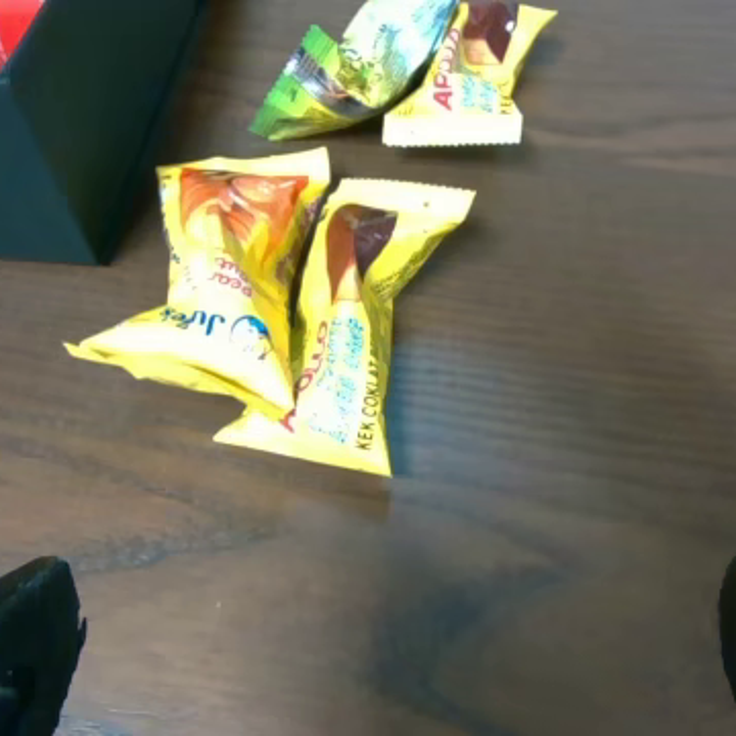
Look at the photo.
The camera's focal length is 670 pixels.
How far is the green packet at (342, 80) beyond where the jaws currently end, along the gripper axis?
Approximately 208 millimeters
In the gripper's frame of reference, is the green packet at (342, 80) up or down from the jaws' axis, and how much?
Up by 65 millimeters
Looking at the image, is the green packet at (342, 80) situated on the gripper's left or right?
Left
